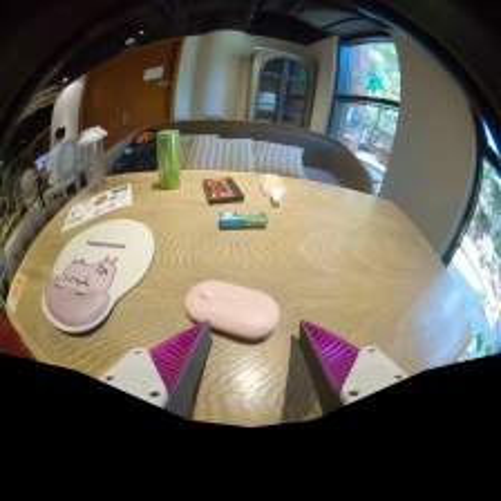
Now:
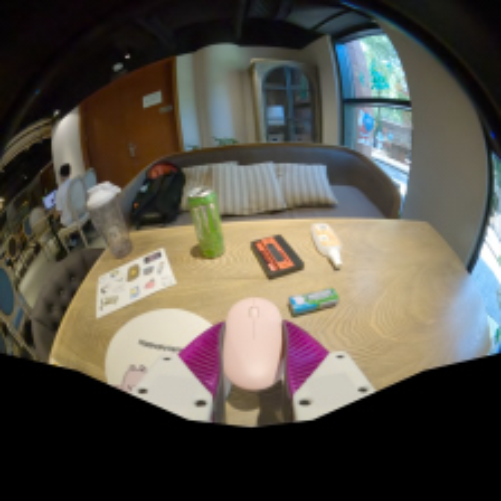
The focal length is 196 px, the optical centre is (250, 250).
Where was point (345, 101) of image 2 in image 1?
[338, 97]
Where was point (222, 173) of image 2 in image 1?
[202, 143]
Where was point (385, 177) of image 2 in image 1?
[360, 166]
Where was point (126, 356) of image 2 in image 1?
[73, 254]
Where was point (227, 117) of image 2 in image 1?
[220, 97]
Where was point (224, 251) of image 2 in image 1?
[179, 185]
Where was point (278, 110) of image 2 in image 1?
[270, 97]
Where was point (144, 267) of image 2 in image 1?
[110, 196]
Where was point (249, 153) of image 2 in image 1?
[231, 128]
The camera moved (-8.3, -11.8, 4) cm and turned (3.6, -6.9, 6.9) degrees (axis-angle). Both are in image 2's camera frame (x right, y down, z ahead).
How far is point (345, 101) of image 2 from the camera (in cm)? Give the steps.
Same point in image 1: (338, 97)
Lens distortion: too large to triangulate
Depth by eye ≈ 148.4 cm
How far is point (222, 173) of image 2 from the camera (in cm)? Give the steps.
Same point in image 1: (202, 143)
Lens distortion: too large to triangulate
Depth by eye ≈ 117.6 cm
